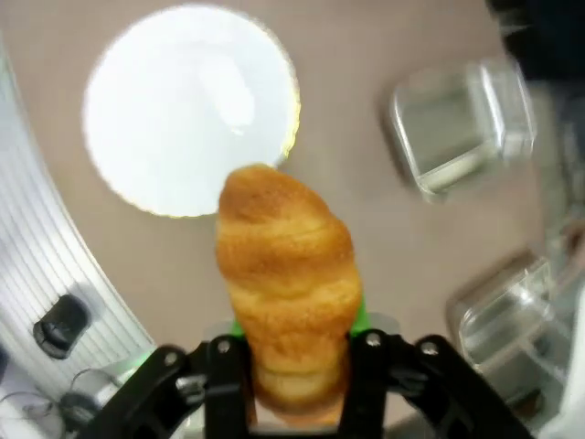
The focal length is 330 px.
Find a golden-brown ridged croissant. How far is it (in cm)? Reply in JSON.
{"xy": [285, 296], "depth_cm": 10.0}
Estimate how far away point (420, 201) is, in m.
0.38
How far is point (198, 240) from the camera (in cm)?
36.3
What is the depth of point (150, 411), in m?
0.08
